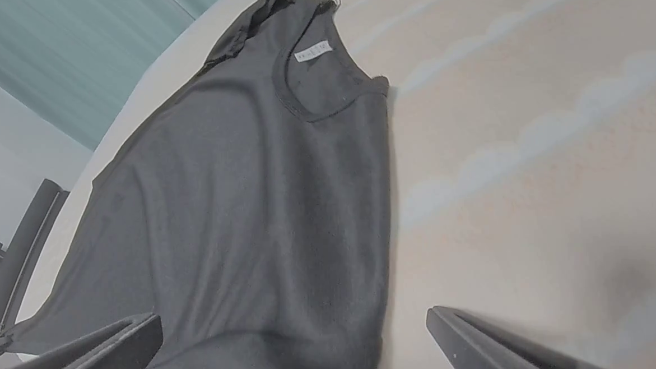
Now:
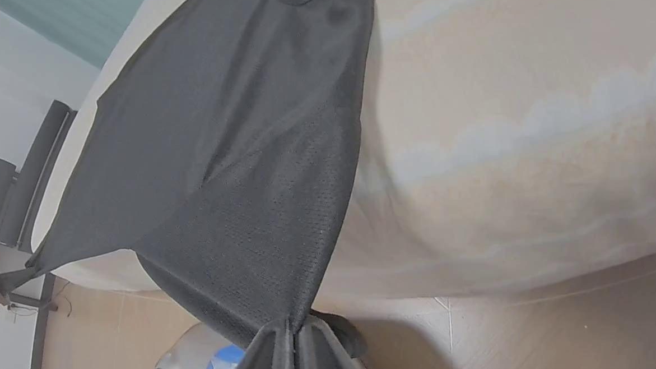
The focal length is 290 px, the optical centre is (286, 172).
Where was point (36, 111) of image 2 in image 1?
[27, 189]
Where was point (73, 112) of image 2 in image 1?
[64, 193]
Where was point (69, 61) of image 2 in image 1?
[62, 141]
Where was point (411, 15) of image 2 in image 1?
[464, 169]
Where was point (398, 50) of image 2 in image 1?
[455, 225]
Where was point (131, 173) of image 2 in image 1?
[116, 312]
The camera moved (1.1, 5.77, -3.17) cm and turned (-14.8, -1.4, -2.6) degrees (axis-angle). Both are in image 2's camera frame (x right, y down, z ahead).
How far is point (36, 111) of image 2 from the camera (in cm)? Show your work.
Match in image 1: (27, 189)
Lens distortion: too large to triangulate
Estimated depth ≈ 189.1 cm
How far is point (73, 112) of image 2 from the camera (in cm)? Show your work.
Match in image 1: (64, 193)
Lens distortion: too large to triangulate
Estimated depth ≈ 206.1 cm
